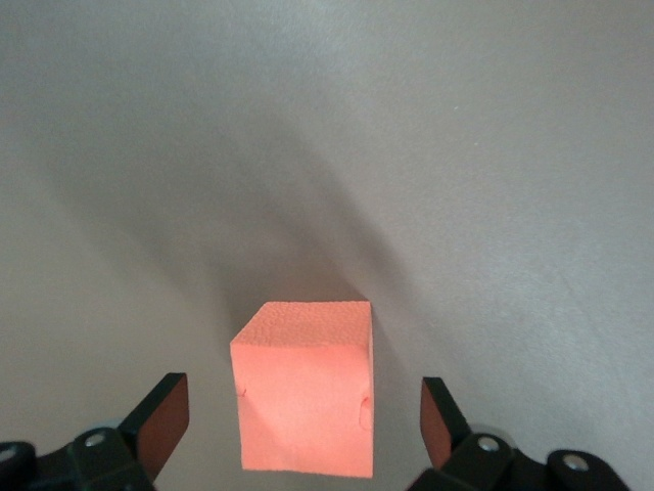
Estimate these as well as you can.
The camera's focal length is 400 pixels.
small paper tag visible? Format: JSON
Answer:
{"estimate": false}
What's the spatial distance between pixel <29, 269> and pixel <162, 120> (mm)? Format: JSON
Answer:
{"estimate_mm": 128}
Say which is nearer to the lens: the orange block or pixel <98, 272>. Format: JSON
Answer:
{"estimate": "orange block"}
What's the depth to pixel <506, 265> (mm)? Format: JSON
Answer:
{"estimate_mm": 201}
